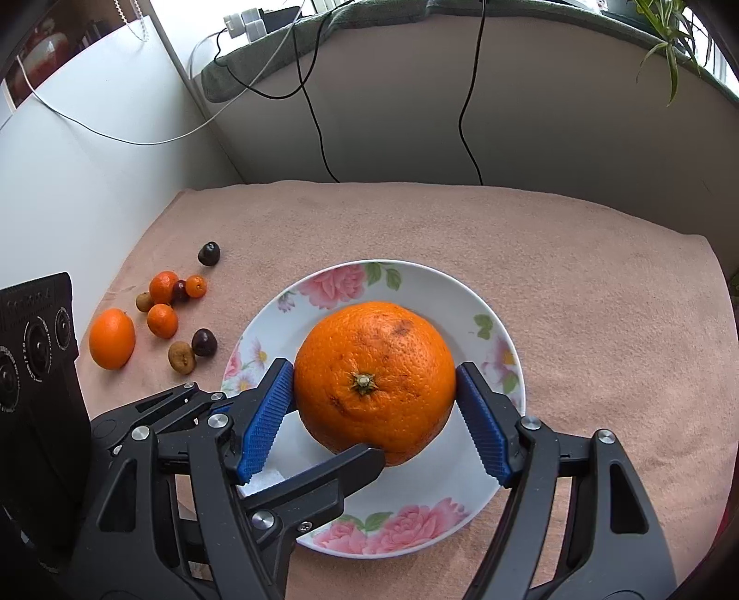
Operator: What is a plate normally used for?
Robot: It is normally used for serving or holding food.
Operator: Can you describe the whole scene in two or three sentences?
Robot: A pinkish, peach-coloured cloth covers a surface where a white plate decorated with pink flowers sits beneath an orange fruit held between two gripper fingers. Several small orange, brown and dark fruits lie to the left of the plate. Behind them are pale panels with hanging cables, and part of a green plant shows at the upper right.
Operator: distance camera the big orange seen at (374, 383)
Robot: 9.7cm
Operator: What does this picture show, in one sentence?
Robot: A black gripper with blue pads holds an orange citrus fruit over a floral plate, with smaller fruits lying on a pinkish cloth nearby.
